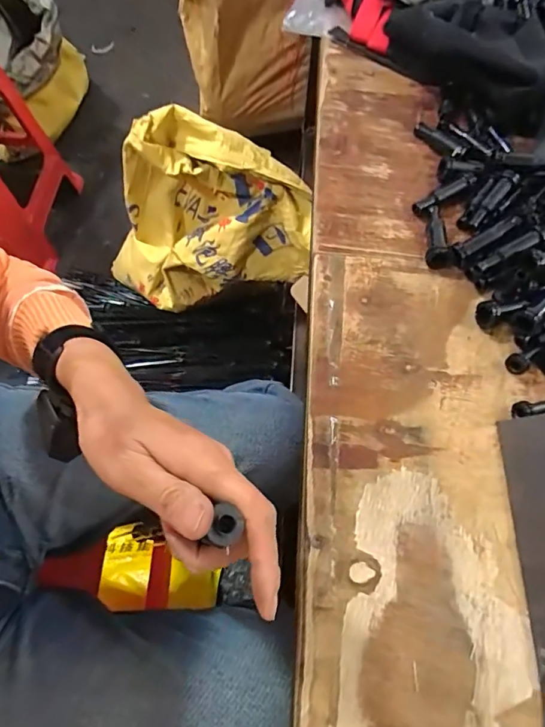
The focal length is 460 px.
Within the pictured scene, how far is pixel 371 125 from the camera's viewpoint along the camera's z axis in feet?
1.723

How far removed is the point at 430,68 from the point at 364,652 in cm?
60.1

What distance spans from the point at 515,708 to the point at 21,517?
1.513 ft

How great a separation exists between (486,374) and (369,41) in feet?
1.447

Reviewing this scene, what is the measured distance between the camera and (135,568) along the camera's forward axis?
98.6 centimetres

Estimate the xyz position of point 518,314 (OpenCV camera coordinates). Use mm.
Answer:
(215, -43, 403)

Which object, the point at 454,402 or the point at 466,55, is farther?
the point at 466,55

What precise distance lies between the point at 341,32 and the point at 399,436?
516 mm

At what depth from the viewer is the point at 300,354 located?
1069mm

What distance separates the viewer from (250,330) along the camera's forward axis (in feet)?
3.850

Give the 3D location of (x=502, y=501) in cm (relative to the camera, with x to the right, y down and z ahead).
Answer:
(17.6, 10.6, 35.4)

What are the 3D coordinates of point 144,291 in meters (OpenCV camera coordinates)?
(-0.316, -0.177, 1.141)

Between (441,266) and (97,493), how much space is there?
1.349ft

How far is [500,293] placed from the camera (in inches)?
16.75

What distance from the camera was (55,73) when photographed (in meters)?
1.415

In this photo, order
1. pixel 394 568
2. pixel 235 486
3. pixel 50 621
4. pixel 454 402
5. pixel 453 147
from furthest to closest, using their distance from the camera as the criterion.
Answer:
1. pixel 453 147
2. pixel 50 621
3. pixel 454 402
4. pixel 394 568
5. pixel 235 486

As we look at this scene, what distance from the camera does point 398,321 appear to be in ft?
1.365

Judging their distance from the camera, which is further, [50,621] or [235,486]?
[50,621]

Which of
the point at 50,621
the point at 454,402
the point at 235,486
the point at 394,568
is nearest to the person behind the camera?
the point at 235,486

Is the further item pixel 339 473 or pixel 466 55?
pixel 466 55

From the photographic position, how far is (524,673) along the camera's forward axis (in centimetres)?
30.6

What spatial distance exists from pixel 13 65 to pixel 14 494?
1366 millimetres

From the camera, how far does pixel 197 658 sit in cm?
38.6
